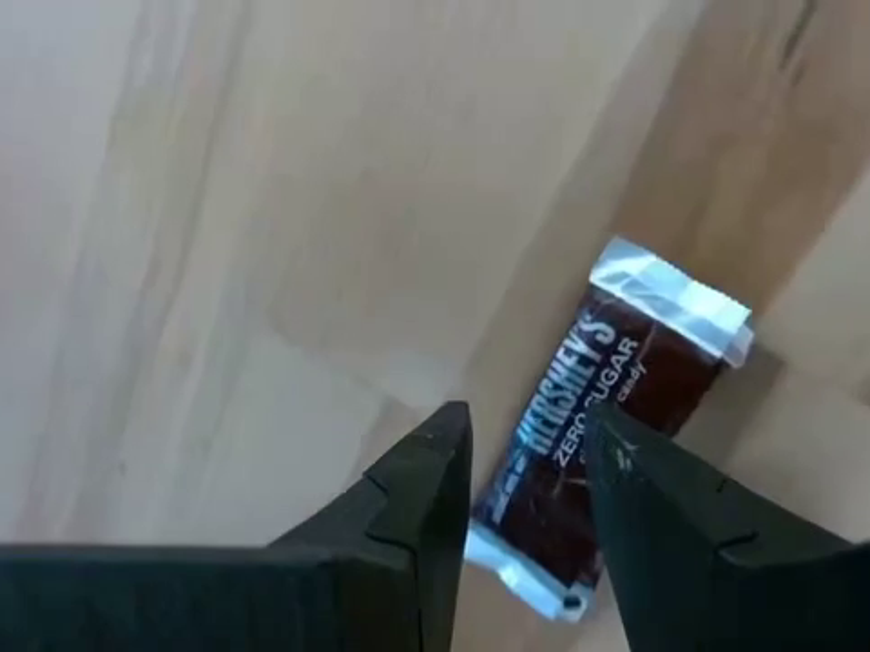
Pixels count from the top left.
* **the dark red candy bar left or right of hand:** right
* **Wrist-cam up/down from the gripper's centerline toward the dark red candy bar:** up
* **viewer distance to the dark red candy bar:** 11cm
